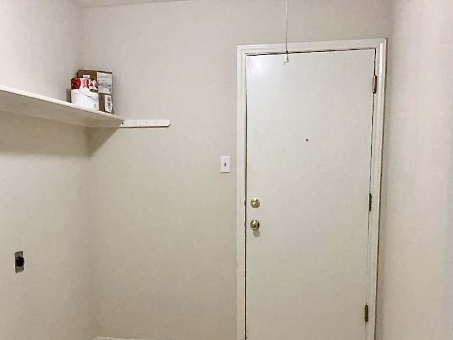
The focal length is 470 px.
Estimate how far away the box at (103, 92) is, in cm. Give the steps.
Edge pixels: (99, 70), (99, 110)
Physical size ≈ 26.8 cm
Size in the image = 110 - 70 = 40 px
Distance from the camera = focal length × physical size / size in the image = 470 × 26.8 / 40 = 314.9 cm
